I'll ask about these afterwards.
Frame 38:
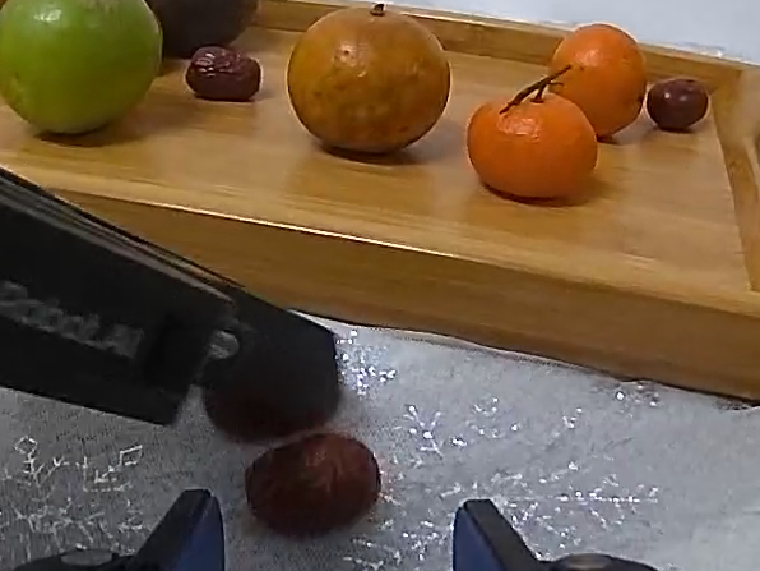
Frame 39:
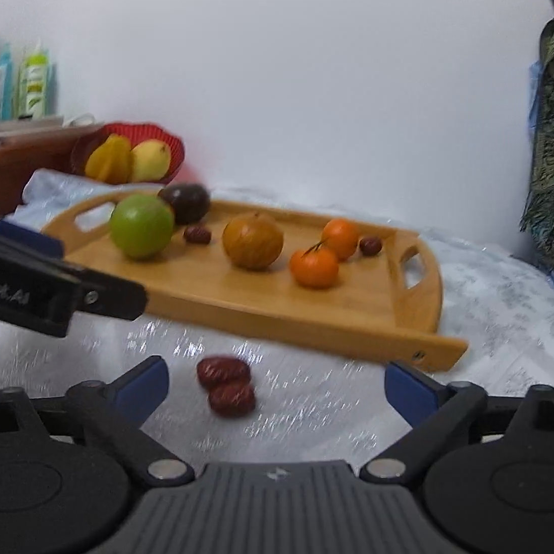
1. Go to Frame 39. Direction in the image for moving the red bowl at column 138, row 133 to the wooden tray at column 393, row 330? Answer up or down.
Down
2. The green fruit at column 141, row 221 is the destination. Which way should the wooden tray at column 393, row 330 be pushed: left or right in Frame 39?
Left
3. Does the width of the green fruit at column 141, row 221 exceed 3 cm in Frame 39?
Yes
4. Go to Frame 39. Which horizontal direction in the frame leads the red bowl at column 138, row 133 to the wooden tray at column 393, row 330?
Right
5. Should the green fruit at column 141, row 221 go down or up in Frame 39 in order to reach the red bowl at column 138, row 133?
Up
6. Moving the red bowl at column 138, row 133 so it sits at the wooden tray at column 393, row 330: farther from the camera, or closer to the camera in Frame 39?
Closer
